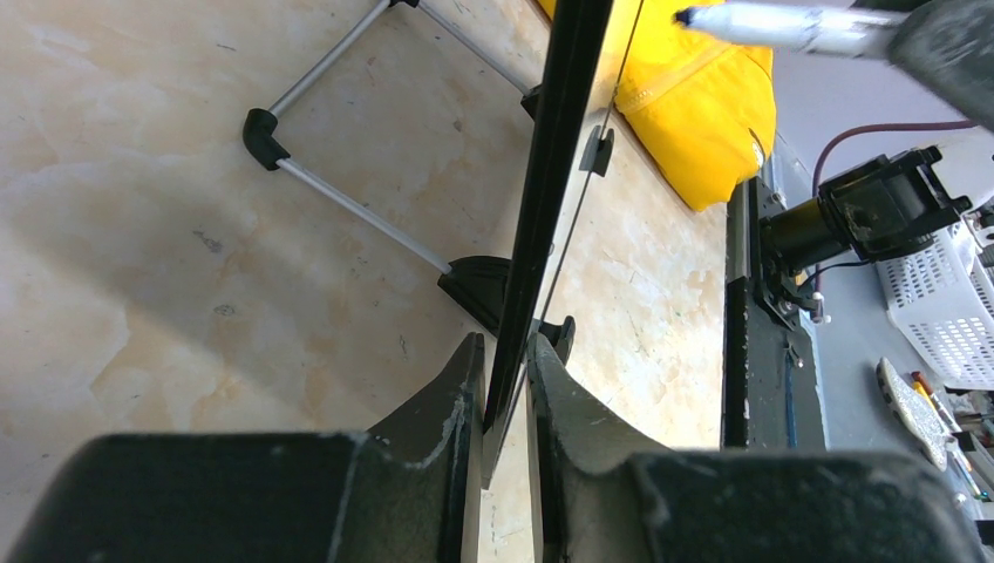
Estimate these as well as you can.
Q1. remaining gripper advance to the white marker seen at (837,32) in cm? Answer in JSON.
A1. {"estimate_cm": 3.2}

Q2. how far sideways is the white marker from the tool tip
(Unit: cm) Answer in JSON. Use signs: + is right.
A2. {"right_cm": 7.4}

